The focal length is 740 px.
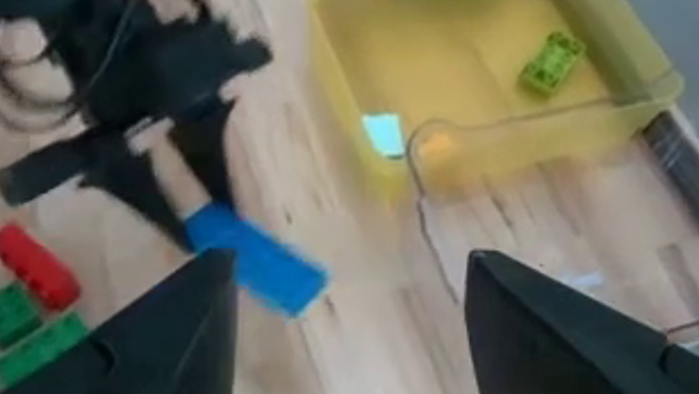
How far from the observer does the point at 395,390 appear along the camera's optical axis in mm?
507

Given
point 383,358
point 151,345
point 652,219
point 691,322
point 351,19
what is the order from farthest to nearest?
1. point 351,19
2. point 652,219
3. point 691,322
4. point 383,358
5. point 151,345

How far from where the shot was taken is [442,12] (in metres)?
0.67

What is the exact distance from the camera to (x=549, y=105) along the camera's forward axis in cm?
64.2

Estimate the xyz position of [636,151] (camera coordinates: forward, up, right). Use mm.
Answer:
(630, 39, 234)

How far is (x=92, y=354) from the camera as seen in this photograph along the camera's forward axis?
7.0cm

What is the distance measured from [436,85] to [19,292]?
374 mm

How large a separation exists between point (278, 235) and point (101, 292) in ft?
0.44

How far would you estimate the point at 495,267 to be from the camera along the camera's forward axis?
0.327 feet

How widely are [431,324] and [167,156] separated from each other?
0.23 metres

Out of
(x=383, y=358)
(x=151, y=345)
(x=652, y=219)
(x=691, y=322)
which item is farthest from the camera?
(x=652, y=219)

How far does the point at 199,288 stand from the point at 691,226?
581 millimetres

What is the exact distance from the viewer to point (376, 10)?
64.5 cm

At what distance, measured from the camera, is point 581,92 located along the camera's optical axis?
0.65 m

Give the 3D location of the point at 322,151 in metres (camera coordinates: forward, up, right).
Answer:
(0.598, 0.037, -0.024)

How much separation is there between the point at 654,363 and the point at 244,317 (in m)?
0.46

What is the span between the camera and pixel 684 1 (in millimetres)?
1998

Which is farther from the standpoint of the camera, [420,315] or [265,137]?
[265,137]

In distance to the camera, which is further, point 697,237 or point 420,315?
point 697,237

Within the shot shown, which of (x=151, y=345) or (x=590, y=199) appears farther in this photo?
(x=590, y=199)

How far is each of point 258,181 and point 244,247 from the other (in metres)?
0.14

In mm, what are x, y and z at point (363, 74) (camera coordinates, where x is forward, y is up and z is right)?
(642, 107, 10)

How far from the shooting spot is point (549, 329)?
8.2cm
